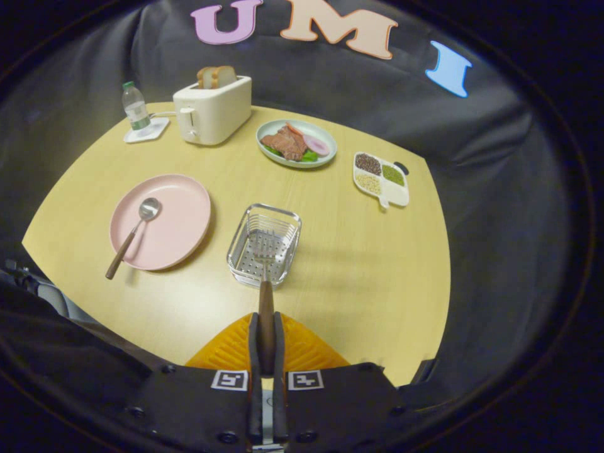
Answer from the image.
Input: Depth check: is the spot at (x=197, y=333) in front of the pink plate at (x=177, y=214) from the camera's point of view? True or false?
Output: true
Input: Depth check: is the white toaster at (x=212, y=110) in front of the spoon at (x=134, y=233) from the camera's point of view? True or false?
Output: false
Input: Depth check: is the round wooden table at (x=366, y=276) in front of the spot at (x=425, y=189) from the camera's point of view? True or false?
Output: true
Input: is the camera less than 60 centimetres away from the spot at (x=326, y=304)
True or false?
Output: true
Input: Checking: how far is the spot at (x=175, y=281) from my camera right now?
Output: 27.6 centimetres
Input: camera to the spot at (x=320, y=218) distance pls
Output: 40.8 centimetres
